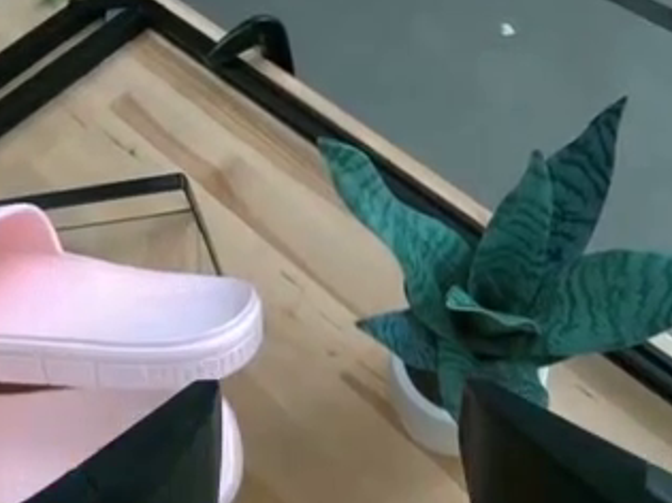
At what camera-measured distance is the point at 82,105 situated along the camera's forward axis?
0.672m

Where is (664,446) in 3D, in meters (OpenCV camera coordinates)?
(0.221, 0.132, 0.476)

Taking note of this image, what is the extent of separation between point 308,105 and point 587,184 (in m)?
0.333

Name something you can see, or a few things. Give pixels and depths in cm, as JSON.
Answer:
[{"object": "small white pot", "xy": [425, 414], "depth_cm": 42.1}]

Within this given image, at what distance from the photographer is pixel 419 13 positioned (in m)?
2.037

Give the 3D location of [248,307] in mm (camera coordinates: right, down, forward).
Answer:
(-42, 27, 325)

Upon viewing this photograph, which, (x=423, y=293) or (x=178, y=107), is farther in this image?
(x=178, y=107)

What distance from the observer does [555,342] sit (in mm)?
340

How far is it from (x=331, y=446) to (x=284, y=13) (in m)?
1.801

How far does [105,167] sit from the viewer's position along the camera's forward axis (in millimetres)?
629

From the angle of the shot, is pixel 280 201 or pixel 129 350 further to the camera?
pixel 280 201

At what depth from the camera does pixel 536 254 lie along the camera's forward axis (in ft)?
1.178

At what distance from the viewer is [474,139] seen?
1784 millimetres

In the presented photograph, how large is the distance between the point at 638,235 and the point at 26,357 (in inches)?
61.14

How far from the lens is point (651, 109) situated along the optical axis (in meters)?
1.808

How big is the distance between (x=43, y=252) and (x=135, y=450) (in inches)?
12.75

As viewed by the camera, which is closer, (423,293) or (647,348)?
(423,293)

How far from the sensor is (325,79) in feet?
6.304
